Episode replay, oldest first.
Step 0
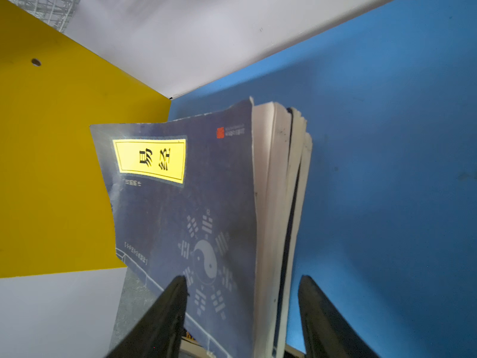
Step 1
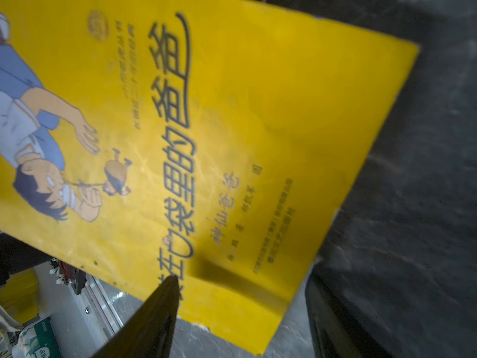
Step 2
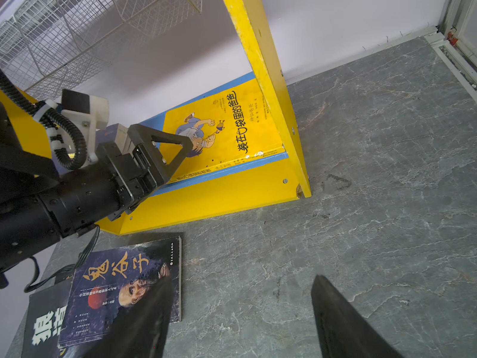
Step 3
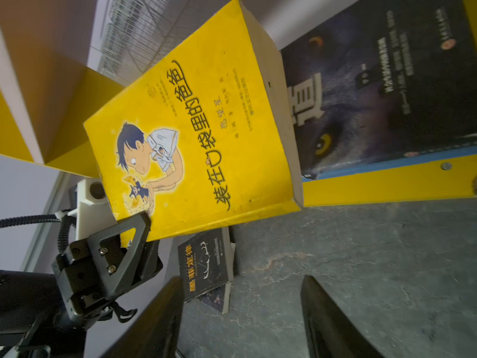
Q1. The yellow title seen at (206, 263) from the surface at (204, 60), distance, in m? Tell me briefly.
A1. 0.492 m

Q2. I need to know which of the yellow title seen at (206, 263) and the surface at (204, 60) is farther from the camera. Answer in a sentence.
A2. The yellow title seen at (206, 263) is further.

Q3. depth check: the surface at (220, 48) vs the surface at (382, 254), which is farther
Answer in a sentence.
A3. The farther one is the surface at (382, 254).

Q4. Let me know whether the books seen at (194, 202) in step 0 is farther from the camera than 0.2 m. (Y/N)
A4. N

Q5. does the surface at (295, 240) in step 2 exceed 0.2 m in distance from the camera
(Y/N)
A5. Y

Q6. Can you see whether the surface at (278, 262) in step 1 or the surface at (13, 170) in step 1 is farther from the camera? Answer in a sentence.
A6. The surface at (13, 170) in step 1 sits farther back.

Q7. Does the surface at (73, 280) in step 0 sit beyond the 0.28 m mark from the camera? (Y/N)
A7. Y

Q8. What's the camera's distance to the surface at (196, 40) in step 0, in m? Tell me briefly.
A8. Roughly 0.376 m.

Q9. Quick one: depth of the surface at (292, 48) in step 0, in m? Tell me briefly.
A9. About 0.164 m.

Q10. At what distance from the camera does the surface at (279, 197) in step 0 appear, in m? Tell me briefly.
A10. Somewhere near 0.104 m.

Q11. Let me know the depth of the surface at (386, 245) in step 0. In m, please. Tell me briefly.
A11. 0.102 m, roughly.

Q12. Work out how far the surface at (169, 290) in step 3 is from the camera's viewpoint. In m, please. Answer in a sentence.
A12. It's about 0.082 m away.

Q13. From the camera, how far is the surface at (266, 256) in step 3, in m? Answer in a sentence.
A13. The depth is 0.434 m.

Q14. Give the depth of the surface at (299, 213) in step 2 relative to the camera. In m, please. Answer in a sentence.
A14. The camera is 0.370 m from the surface at (299, 213) in step 2.

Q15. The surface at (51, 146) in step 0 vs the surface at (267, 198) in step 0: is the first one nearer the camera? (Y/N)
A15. N

